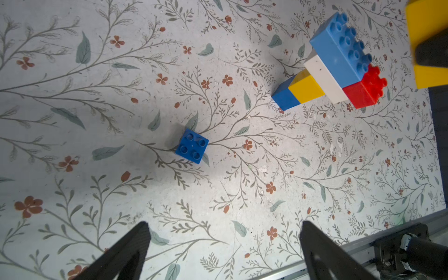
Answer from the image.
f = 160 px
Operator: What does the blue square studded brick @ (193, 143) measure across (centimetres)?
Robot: 3.1 centimetres
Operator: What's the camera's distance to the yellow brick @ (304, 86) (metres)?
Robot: 0.208 metres
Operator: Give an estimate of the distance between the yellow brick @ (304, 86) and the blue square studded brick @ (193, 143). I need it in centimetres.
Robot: 16.1 centimetres
